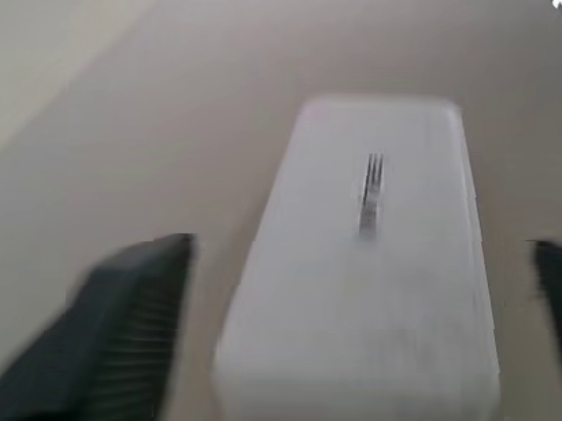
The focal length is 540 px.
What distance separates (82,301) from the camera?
0.235ft

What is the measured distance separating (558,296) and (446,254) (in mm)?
91

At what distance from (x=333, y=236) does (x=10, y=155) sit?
236 millimetres

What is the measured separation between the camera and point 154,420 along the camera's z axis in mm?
80

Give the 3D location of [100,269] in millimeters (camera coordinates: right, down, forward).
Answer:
(-25, 8, 79)

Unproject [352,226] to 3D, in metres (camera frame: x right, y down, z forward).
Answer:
(0.027, 0.006, 0.197)

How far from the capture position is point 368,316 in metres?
0.160

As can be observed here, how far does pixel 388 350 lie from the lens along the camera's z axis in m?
0.148

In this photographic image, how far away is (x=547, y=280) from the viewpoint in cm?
9.3

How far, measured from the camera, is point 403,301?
163 mm

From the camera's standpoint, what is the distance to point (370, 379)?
0.141 m

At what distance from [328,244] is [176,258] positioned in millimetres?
101

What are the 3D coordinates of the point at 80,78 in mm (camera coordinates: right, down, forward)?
(-150, -99, 422)

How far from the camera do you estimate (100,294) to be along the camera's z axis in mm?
72

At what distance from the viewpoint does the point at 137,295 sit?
0.075 m
